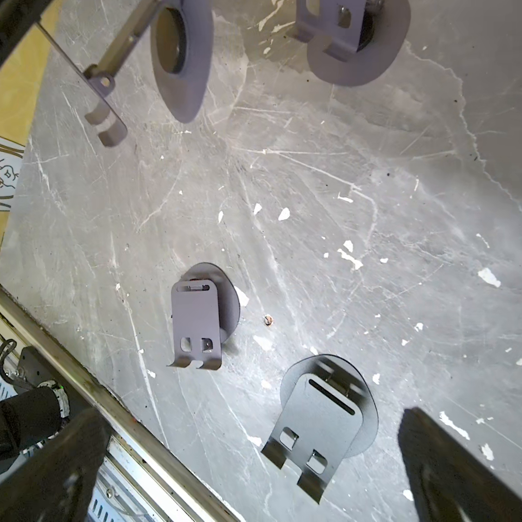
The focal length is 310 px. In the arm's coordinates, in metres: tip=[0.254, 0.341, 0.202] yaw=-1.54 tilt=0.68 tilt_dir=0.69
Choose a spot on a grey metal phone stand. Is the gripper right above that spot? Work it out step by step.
Grey metal phone stand: at (325, 428)
Going straight down, the gripper lands at: (346, 327)
Offset right in the picture ≈ -0.015 m
Offset up in the picture ≈ -0.077 m
Picture right, in the arm's axes = (cos(yaw), sin(yaw)) = (cos(-1.54), sin(-1.54)) = (0.031, -1.000)
Picture up, in the arm's axes = (-sin(yaw), cos(yaw)) = (1.000, 0.031)
Move = offset right × picture right + offset up × picture up = -0.015 × (0.031, -1.000) + (-0.077) × (1.000, 0.031) = (-0.077, 0.013) m
Target = tip + move = (0.254, 0.341) + (-0.077, 0.013) = (0.177, 0.354) m
Distance to move = √((-0.077)² + 0.013²) = 0.078 m
Lined up (within 0.02 m)? 0.078 ≥ 0.02, so no
